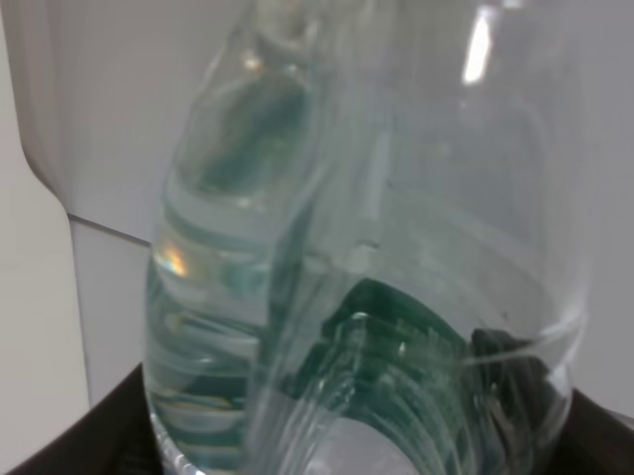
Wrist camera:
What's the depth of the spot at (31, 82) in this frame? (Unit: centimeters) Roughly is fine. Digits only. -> 24
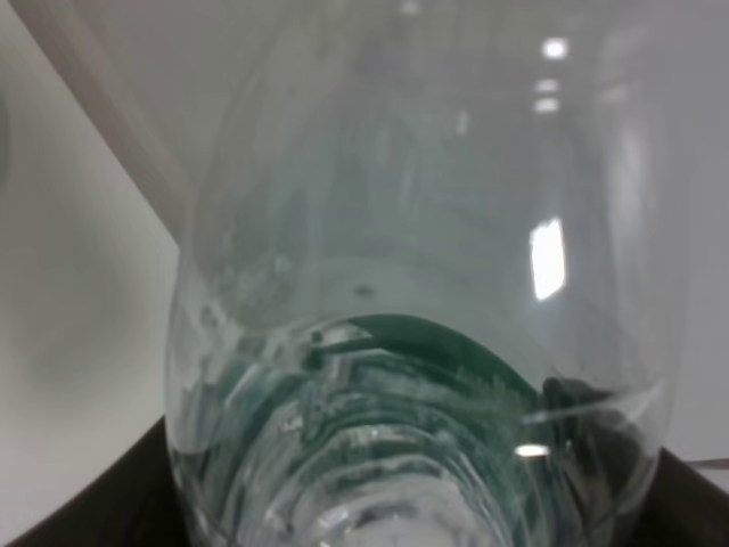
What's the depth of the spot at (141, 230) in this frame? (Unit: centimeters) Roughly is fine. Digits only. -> 26
